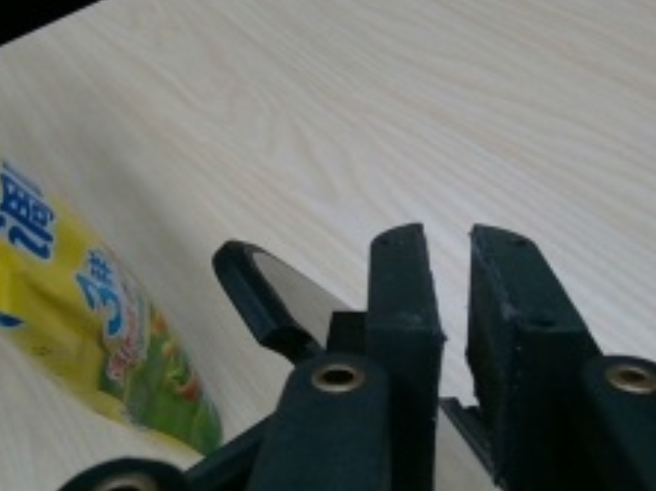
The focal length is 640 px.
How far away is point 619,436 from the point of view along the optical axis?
0.058 metres

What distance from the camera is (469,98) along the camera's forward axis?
36.6cm

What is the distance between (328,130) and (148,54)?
15.9 cm

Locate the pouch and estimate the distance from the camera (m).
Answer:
(30, 251), 0.180 m

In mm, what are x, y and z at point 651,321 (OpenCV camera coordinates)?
(138, 33, 260)

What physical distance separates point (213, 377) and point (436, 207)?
134 mm

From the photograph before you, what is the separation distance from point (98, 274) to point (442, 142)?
20.6 cm

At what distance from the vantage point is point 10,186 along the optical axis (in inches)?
7.10

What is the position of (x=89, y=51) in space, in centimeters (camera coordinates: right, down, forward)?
(-16.5, -13.6, 46.1)

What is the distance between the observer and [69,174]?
382 millimetres

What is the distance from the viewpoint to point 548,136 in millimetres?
336

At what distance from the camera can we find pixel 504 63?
1.248ft

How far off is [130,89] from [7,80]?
0.096 metres

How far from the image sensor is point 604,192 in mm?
307

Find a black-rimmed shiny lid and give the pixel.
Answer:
(277, 298)

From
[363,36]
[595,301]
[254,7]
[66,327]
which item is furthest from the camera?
[254,7]

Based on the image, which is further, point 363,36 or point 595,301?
point 363,36

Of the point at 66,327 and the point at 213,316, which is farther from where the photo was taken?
the point at 213,316

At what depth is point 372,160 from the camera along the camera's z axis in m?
0.347
